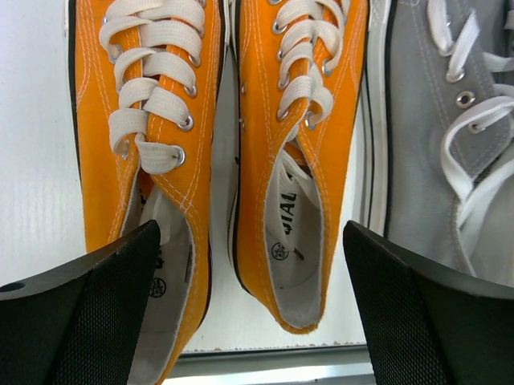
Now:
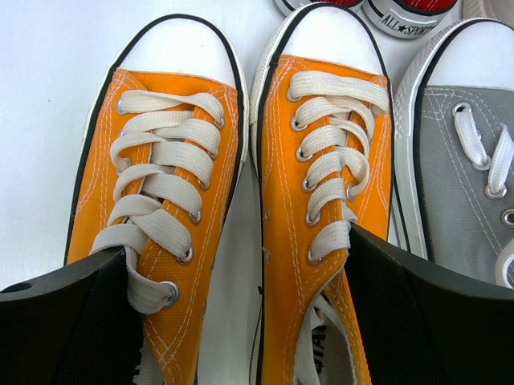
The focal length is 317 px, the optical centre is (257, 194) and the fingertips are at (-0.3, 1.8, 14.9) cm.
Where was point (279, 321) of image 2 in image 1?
[250, 176]
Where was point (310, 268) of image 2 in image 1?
[278, 123]
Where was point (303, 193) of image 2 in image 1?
[277, 63]
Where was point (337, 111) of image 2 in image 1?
out of view
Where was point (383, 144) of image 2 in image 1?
[358, 27]
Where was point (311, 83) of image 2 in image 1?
out of view
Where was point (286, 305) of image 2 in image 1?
[258, 161]
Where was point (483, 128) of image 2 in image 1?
[453, 13]
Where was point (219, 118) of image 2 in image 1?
out of view
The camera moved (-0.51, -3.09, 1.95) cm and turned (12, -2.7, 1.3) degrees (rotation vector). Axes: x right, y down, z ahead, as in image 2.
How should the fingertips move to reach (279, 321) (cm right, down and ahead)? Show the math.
Match in image 1: (250, 176)
Lens distortion: small
With the camera's turn undone = (250, 176) rotated by (-12, 2.7, -1.3) degrees = (265, 243)
Disparity in y = 243 - 321 = -78 px
Pixels from centre = 243 - 194 = 49 px
Depth = (focal length * move down - pixels from centre * move ahead) / disparity = (317 * (-3.09) - 49 * 1.95) / (-78) = (-979.53 - 95.55) / (-78) = -1075.08 / (-78) = 13.8 cm
Right of the camera = (x - centre x) * depth / focal length = (279 - 257) * 13.8 / 317 = 1.0 cm
Down from the camera = (y - centre y) * depth / focal length = (321 - 194) * 13.8 / 317 = 5.5 cm
From the fingertips = (right, down, depth) - fingertips = (1.0, 5.5, 13.8) - (-0.3, 1.8, 14.9) = (1.3, 3.7, -1.1) cm
Between the fingers? maybe
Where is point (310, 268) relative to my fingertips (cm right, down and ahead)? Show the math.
Match in image 1: (278, 123)
Lens distortion: small
With the camera's turn undone = (278, 123) rotated by (-12, 2.7, -1.3) degrees = (292, 190)
Disparity in y = 190 - 268 = -78 px
Pixels from centre = 190 - 194 = -4 px
Depth = (focal length * move down - pixels from centre * move ahead) / disparity = (317 * (-3.09) - (-4) * 1.95) / (-78) = (-979.53 - (-7.8)) / (-78) = -971.73 / (-78) = 12.5 cm
Right of the camera = (x - centre x) * depth / focal length = (310 - 257) * 12.5 / 317 = 2.1 cm
Down from the camera = (y - centre y) * depth / focal length = (268 - 194) * 12.5 / 317 = 2.9 cm
From the fingertips = (right, down, depth) - fingertips = (2.1, 2.9, 12.5) - (-0.3, 1.8, 14.9) = (2.4, 1.1, -2.4) cm
Between the fingers? maybe
